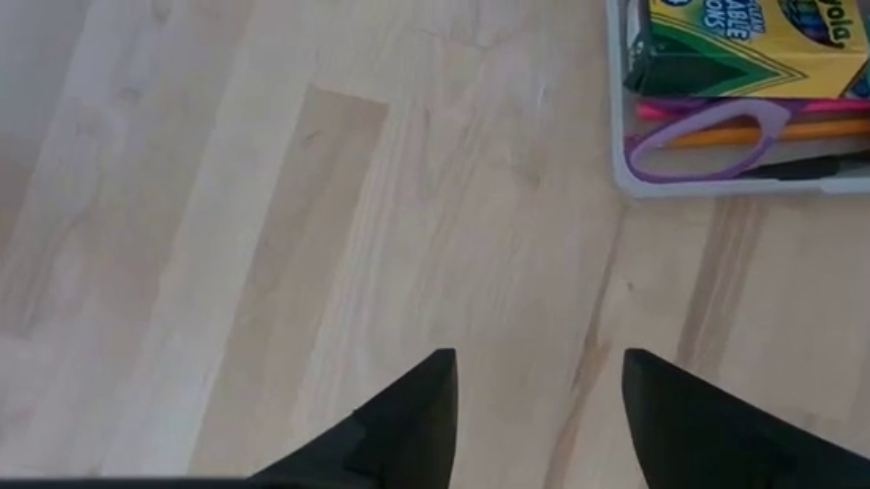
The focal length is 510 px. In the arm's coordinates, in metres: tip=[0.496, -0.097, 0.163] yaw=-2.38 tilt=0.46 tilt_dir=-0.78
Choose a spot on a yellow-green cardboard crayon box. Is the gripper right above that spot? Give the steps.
Yellow-green cardboard crayon box: pixel (718, 45)
Where the gripper would land: (521, 354)
Offset right in the picture ~ 0.088 m
Offset up in the picture ~ 0.139 m
Picture right, in the arm's axes = (cos(yaw), sin(yaw)) = (cos(-2.38), sin(-2.38)) = (-0.724, -0.690)
Picture up, in the arm's axes = (-sin(yaw), cos(yaw)) = (0.690, -0.724)
Move = offset right * picture right + offset up * picture up = 0.088 * (-0.724, -0.690) + 0.139 * (0.690, -0.724) = (0.032, -0.161) m
Goal = tip + move = (0.496, -0.097) + (0.032, -0.161) = (0.528, -0.258) m
Length of the move = sqrt(0.032**2 + (-0.161)**2) = 0.164 m
Lined up (within 0.02 m)? 0.164 >= 0.02, so no
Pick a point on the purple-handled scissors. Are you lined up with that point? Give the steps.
Purple-handled scissors: pixel (707, 111)
Where the gripper would land: (521, 354)
Offset right in the picture ~ 0.093 m
Offset up in the picture ~ 0.120 m
Picture right, in the arm's axes = (cos(yaw), sin(yaw)) = (cos(-2.38), sin(-2.38)) = (-0.724, -0.690)
Picture up, in the arm's axes = (-sin(yaw), cos(yaw)) = (0.690, -0.724)
Move = offset right * picture right + offset up * picture up = 0.093 * (-0.724, -0.690) + 0.120 * (0.690, -0.724) = (0.015, -0.151) m
Goal = tip + move = (0.496, -0.097) + (0.015, -0.151) = (0.511, -0.248) m
Length of the move = sqrt(0.015**2 + (-0.151)**2) = 0.152 m
Lined up (within 0.02 m)? 0.152 >= 0.02, so no
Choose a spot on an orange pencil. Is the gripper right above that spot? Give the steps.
Orange pencil: pixel (859, 127)
Where the gripper would land: (521, 354)
Offset right in the picture ~ 0.174 m
Offset up in the picture ~ 0.116 m
Picture right, in the arm's axes = (cos(yaw), sin(yaw)) = (cos(-2.38), sin(-2.38)) = (-0.724, -0.690)
Picture up, in the arm's axes = (-sin(yaw), cos(yaw)) = (0.690, -0.724)
Move = offset right * picture right + offset up * picture up = 0.174 * (-0.724, -0.690) + 0.116 * (0.690, -0.724) = (-0.046, -0.204) m
Goal = tip + move = (0.496, -0.097) + (-0.046, -0.204) = (0.450, -0.301) m
Length of the move = sqrt((-0.046)**2 + (-0.204)**2) = 0.209 m
Lined up (within 0.02 m)? 0.209 >= 0.02, so no
